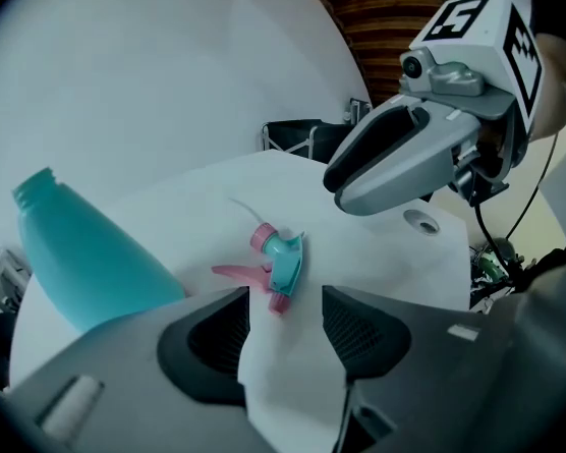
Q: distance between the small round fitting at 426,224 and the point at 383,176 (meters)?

Roughly 0.230 meters

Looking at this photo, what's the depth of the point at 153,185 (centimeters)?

Roughly 34.3 centimeters

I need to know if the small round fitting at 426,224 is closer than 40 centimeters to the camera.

Yes

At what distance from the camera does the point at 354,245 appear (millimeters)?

Roughly 178 millimeters

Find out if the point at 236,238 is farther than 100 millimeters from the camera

Yes

